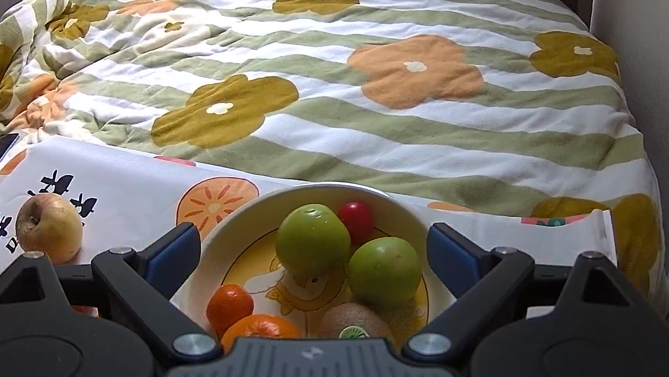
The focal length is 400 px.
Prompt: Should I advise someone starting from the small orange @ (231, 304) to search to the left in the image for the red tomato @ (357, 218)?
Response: No.

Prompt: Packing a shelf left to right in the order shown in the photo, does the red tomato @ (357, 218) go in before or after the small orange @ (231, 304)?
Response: After.

